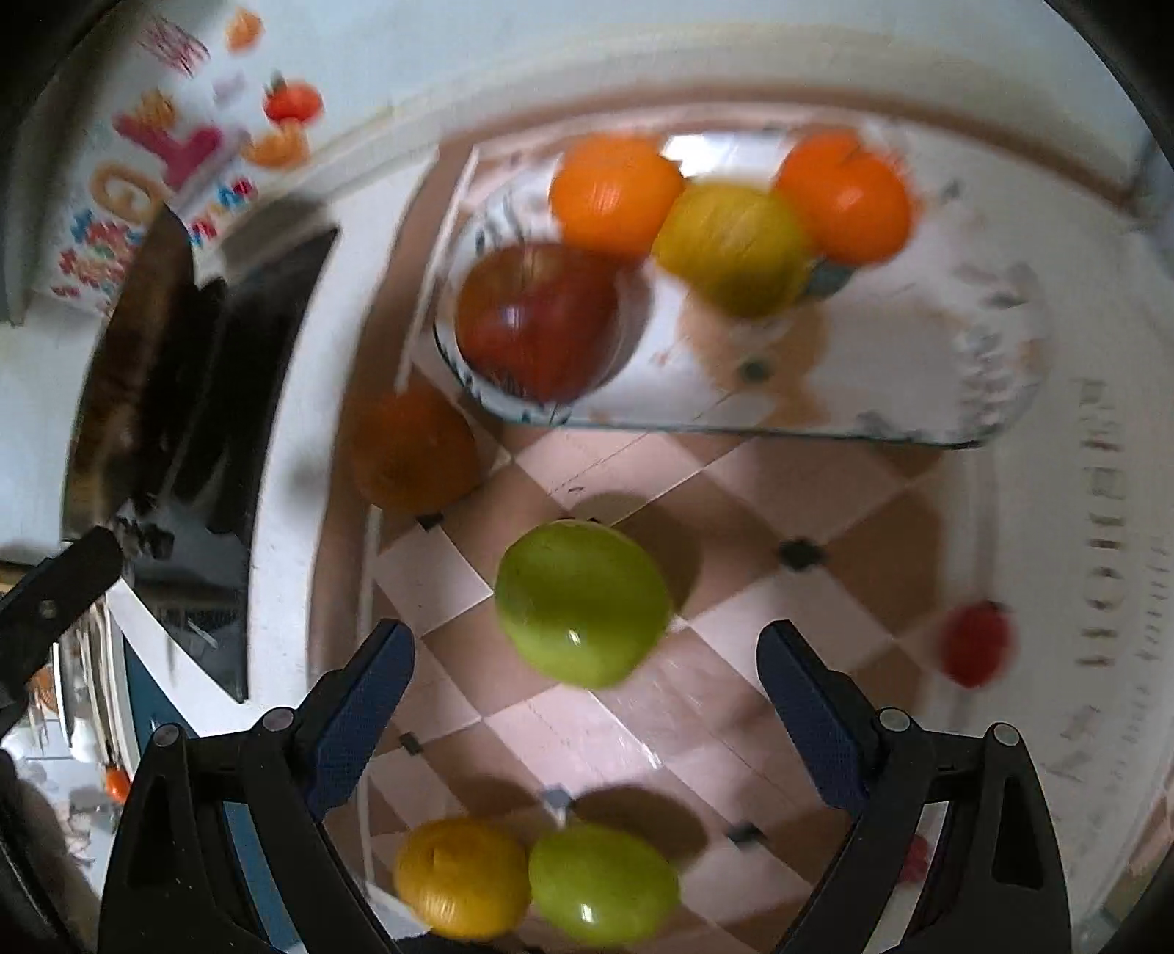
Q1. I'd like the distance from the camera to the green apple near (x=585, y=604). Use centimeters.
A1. 12.9 centimeters

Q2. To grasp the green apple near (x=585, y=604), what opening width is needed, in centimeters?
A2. 5.5 centimeters

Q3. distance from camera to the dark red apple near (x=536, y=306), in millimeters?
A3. 135 millimeters

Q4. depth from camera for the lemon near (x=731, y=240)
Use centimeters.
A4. 12.3 centimeters

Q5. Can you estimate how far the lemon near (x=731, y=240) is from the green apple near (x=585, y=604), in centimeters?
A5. 12.3 centimeters

